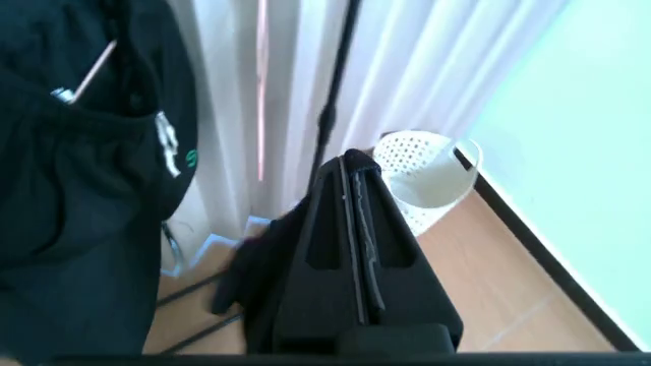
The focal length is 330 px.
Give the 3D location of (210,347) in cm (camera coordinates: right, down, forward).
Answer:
(-38.7, 55.2, 110.5)

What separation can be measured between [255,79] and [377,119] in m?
0.512

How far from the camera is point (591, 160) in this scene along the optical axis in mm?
1172

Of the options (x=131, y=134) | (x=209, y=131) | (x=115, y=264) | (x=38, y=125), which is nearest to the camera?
(x=38, y=125)

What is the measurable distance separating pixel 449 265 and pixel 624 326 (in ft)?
2.089

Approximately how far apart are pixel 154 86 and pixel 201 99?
1.119ft

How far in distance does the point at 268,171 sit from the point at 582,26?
3.749 ft

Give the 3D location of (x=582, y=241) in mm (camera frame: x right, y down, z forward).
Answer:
(994, 226, 1277)

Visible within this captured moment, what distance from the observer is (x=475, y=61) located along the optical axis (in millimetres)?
1169

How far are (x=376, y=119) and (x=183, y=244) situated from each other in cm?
81.0

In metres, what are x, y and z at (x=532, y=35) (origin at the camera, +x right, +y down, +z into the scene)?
(0.747, -0.536, 1.192)

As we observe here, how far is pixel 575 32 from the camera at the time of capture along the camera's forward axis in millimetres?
1114

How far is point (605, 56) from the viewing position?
1057mm

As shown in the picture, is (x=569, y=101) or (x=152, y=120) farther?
(x=569, y=101)

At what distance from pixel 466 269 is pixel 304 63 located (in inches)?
42.66

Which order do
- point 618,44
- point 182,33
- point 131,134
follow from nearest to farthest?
point 131,134
point 182,33
point 618,44

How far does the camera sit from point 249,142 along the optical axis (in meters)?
0.997

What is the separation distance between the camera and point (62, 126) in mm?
292

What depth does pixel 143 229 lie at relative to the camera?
1.707 feet

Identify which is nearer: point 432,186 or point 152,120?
point 152,120

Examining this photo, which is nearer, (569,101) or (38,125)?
(38,125)

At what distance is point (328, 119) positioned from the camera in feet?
2.046

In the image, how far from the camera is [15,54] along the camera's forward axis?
284 millimetres
